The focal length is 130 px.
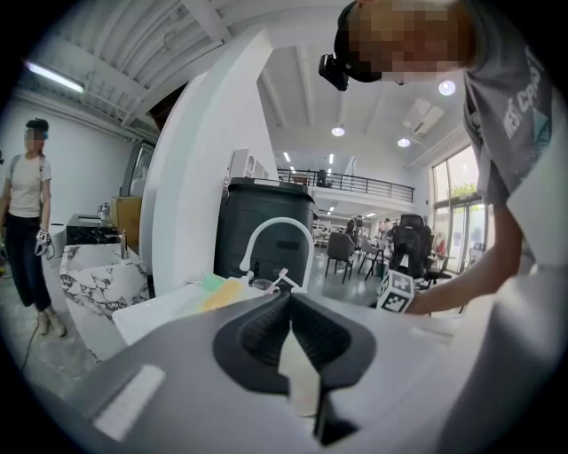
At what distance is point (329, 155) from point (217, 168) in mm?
6546

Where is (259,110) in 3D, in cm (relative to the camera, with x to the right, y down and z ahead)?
(-57.3, -245.6, 226.8)

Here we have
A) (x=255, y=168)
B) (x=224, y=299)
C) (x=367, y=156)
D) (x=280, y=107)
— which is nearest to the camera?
(x=224, y=299)

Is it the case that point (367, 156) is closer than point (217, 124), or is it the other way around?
point (217, 124)

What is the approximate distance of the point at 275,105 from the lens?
4.58 meters

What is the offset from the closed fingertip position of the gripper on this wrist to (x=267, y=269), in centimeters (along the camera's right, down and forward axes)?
(-11.3, 18.0, 59.9)

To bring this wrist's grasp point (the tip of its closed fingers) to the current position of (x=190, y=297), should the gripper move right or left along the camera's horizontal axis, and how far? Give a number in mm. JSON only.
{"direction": "left", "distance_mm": 374}

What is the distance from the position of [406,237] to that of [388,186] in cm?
556.0

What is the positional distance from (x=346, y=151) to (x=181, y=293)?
7.17 m

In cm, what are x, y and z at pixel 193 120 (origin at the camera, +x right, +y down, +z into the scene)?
(-41.3, -47.6, 43.0)

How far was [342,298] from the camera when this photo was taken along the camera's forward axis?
163.1 centimetres

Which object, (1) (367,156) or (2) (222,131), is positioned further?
(1) (367,156)

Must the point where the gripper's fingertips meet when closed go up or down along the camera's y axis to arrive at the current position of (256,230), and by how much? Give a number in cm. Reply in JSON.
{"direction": "up", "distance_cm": 4.3}

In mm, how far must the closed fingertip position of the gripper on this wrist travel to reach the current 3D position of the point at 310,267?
348

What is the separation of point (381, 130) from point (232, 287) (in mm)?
7610

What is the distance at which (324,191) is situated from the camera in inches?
232.27

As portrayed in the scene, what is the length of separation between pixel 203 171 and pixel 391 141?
7.85m

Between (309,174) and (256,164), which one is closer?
(256,164)

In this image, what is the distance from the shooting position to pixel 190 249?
513mm

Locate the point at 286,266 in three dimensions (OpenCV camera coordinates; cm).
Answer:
(-0.3, 21.7, 71.2)

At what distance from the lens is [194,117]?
1.411 feet

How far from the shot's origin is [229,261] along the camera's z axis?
72.7 cm

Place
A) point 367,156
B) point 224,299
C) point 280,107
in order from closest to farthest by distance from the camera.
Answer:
point 224,299
point 280,107
point 367,156

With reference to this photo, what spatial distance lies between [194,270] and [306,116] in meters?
7.21

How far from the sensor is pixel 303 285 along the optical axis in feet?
1.44

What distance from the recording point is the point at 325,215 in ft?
22.67

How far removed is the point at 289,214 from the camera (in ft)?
2.34
